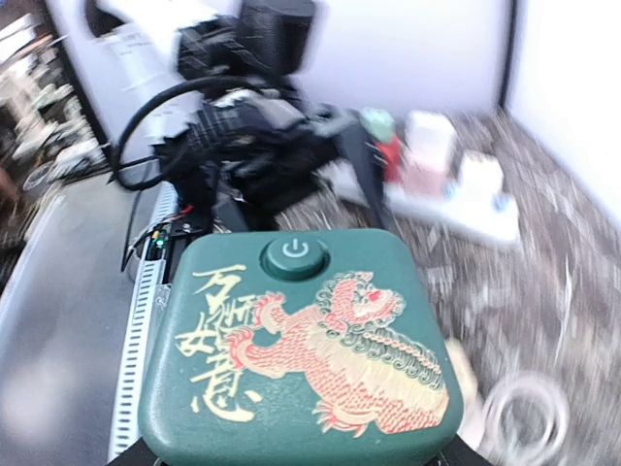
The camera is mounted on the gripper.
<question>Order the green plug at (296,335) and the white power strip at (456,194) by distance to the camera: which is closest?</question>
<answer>The green plug</answer>
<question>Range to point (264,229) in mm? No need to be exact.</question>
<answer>268 millimetres</answer>
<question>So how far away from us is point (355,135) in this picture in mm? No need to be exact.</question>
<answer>213 millimetres</answer>
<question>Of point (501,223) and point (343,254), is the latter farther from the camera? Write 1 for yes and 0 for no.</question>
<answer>0</answer>
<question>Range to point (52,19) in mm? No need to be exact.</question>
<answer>435 millimetres</answer>
